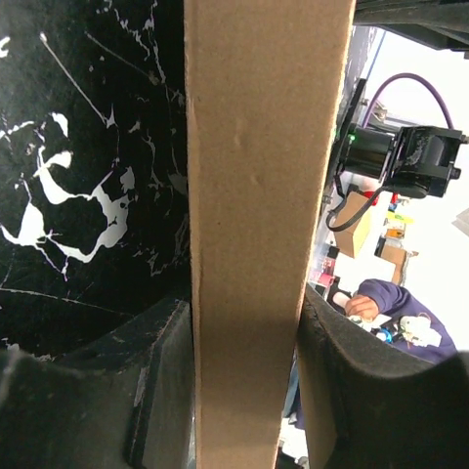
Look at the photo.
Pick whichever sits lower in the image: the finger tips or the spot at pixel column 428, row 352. the spot at pixel column 428, row 352
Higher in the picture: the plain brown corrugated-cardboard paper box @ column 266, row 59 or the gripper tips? the plain brown corrugated-cardboard paper box @ column 266, row 59
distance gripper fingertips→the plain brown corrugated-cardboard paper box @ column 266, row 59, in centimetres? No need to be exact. 9 cm
